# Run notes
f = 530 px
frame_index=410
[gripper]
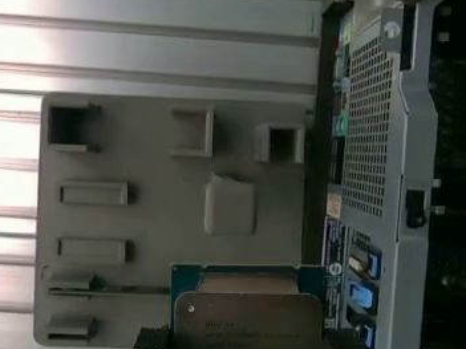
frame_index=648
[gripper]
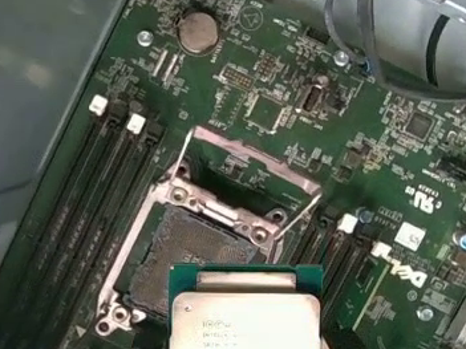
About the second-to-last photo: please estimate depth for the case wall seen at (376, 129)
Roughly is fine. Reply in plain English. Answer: The case wall seen at (376, 129) sits 325 millimeters from the camera.
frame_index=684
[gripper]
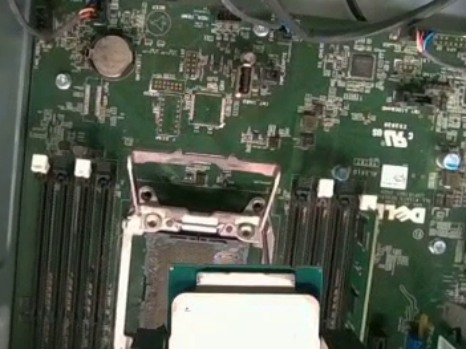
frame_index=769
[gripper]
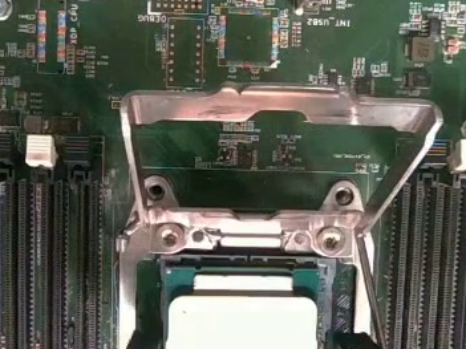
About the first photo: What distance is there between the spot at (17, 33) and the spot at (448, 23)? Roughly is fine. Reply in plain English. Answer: A string stretched from the spot at (17, 33) to the spot at (448, 23) would measure 354 millimeters.
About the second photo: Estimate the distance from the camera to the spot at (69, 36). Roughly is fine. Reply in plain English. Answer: The distance from the camera to the spot at (69, 36) is 218 millimeters.
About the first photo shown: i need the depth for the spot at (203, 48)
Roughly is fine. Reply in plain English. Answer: The spot at (203, 48) appears at a camera distance of 436 millimeters.
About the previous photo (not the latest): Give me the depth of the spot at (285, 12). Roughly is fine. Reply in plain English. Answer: In camera coordinates, the spot at (285, 12) has a depth of 220 millimeters.
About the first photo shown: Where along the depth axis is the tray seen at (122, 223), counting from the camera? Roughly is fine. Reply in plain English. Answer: The depth of the tray seen at (122, 223) is 431 millimeters.
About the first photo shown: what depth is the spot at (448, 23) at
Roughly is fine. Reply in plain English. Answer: The camera's distance to the spot at (448, 23) comes out to 423 millimeters.
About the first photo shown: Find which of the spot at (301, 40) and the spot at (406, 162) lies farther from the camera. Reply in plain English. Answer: Between the spot at (301, 40) and the spot at (406, 162), the greater distance from the camera belongs to the spot at (301, 40).
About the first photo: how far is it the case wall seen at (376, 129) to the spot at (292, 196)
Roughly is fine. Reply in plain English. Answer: The distance separating the case wall seen at (376, 129) and the spot at (292, 196) is roughly 131 millimeters.
